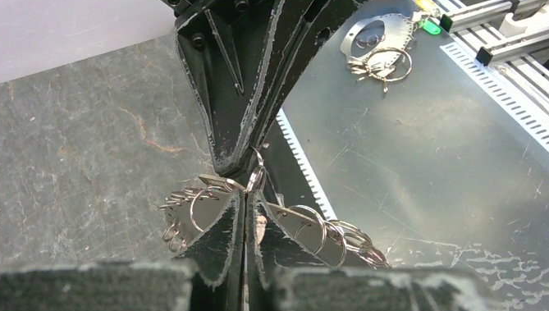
1. Which sits in front relative to the camera, pixel (128, 185) or pixel (419, 296)? Tell me briefly.
Between pixel (128, 185) and pixel (419, 296), the one closer to the camera is pixel (419, 296).
2. Which is nearer to us in this shot, pixel (48, 140) or pixel (288, 50)? Tell me briefly.
Between pixel (48, 140) and pixel (288, 50), the one that comes first in depth is pixel (288, 50).
3. From this vantage point, how far off is pixel (6, 215) in inches? Tell me briefly.
Measured from the camera, pixel (6, 215) is 21.2 inches away.
4. Work out how far pixel (419, 296) is from pixel (289, 184). Give it in inches. Tell me briefly.
The segment joining pixel (419, 296) and pixel (289, 184) has a length of 20.1 inches.
